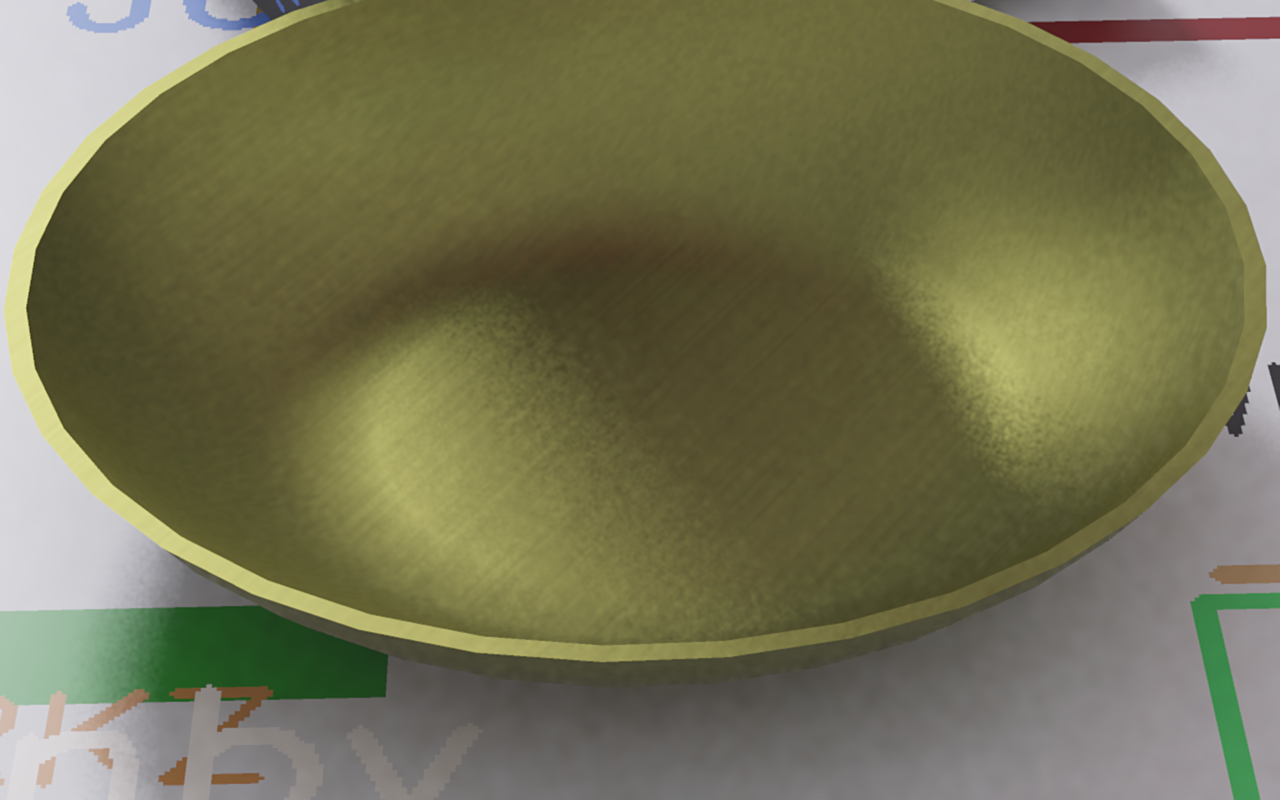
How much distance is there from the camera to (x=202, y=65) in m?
0.544

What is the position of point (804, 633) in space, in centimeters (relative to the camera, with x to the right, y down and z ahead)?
(2.0, 2.8, 43.5)

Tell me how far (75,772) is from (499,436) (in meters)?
0.084

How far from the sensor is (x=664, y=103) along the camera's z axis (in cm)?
56.5

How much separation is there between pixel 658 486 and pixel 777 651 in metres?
0.076

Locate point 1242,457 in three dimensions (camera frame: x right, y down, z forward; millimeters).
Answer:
(85, 8, 516)

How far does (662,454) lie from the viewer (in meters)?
0.512

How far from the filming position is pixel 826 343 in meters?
0.533

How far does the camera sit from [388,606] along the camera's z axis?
0.479 meters

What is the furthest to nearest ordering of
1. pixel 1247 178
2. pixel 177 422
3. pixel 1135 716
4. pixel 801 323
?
1. pixel 1247 178
2. pixel 801 323
3. pixel 177 422
4. pixel 1135 716

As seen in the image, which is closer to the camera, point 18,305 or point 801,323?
point 18,305

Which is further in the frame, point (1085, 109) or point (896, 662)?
point (1085, 109)

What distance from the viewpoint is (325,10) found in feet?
1.826

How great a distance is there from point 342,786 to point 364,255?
4.32 inches

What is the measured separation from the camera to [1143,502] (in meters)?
0.454

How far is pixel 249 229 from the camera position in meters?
0.539

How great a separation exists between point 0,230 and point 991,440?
0.534ft

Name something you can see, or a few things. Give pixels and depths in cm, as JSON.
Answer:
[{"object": "bowl", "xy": [635, 324], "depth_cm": 53.8}]
